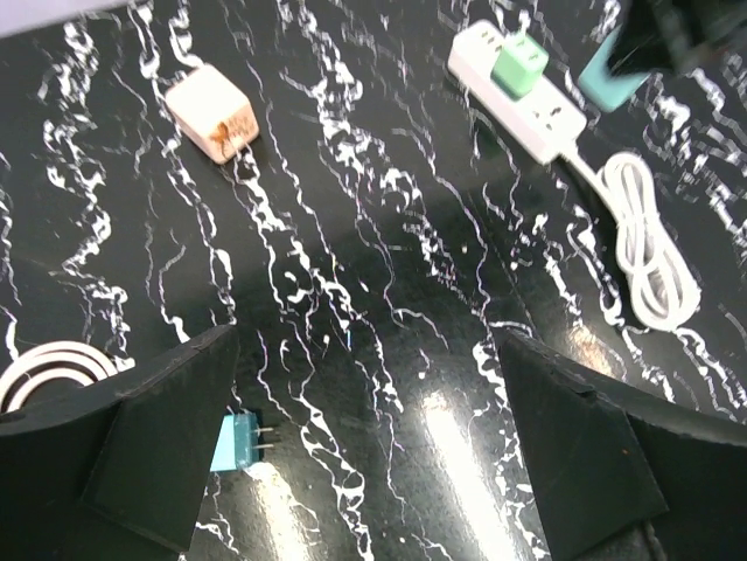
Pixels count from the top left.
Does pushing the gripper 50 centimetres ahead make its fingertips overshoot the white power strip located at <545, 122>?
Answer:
Yep
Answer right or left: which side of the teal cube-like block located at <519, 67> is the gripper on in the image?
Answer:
left
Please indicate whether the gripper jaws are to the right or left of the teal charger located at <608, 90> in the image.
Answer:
left
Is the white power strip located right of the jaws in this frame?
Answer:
Yep
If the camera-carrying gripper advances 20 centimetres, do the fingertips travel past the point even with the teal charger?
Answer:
Nope
